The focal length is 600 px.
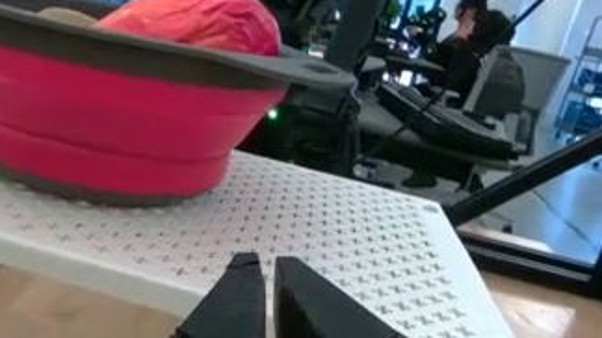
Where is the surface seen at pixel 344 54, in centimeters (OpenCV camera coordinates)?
(4.7, -13.1, 70.8)

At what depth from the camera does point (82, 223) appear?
246 mm

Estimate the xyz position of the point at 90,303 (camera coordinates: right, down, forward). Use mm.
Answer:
(-159, 102, 436)

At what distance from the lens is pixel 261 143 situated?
67.6 centimetres

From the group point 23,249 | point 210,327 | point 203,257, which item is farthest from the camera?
point 203,257

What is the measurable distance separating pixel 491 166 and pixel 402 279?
0.868 m

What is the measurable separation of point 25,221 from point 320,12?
38.3cm

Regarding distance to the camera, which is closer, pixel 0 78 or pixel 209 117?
pixel 0 78

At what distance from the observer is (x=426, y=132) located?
113.3 cm

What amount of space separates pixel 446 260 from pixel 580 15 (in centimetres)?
500.5

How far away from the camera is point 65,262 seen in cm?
21.6

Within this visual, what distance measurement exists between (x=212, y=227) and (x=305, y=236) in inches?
1.92

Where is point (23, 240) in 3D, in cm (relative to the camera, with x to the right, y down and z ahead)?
(-10.6, 2.8, 21.7)

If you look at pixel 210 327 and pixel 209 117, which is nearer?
pixel 210 327

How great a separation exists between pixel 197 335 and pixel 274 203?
26.3 centimetres

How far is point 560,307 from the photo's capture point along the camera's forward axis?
690mm

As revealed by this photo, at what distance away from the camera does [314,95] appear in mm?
696

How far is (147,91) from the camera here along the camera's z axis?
0.742 ft

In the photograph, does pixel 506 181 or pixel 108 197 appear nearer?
pixel 108 197

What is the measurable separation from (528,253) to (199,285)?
2.118 feet

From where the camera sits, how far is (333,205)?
0.361 meters

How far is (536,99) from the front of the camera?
153.65 inches

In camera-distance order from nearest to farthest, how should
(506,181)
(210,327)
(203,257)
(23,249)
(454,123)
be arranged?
(210,327)
(23,249)
(203,257)
(506,181)
(454,123)
